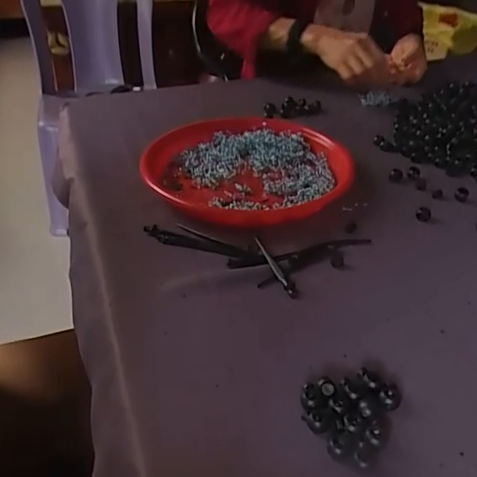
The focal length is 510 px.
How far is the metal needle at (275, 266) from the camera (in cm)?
49.3
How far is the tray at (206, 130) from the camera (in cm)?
63.7
